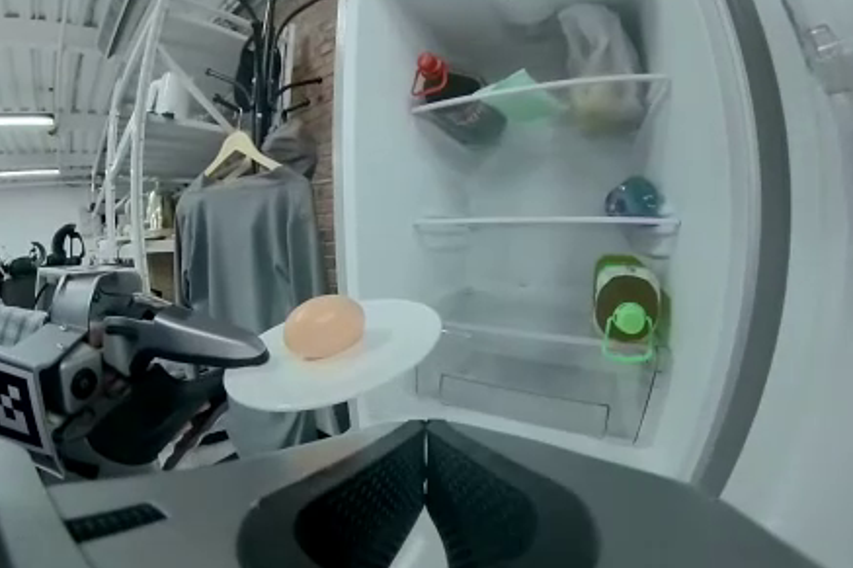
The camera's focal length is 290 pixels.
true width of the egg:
1.5 in
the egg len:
2.2 in
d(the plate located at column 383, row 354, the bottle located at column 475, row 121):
21.2 in
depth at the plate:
7.0 in
